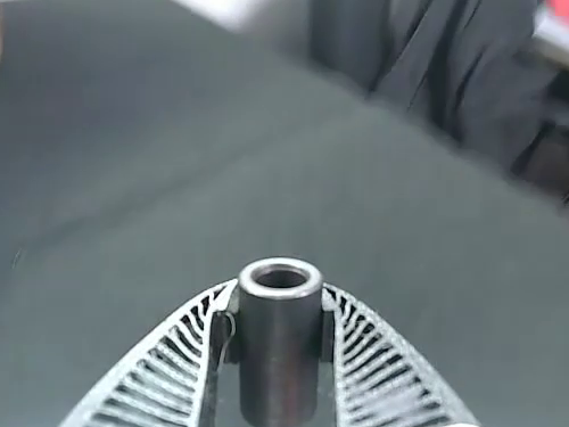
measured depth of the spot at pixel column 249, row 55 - 20.0 in
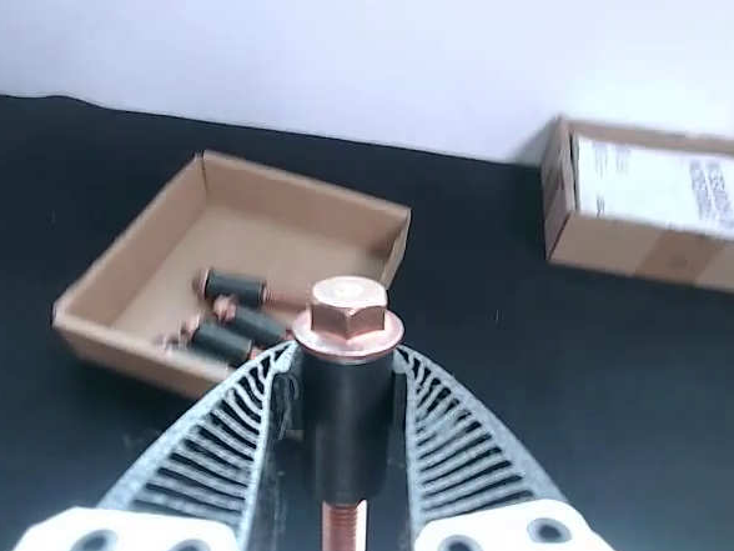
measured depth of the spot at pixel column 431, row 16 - 15.6 in
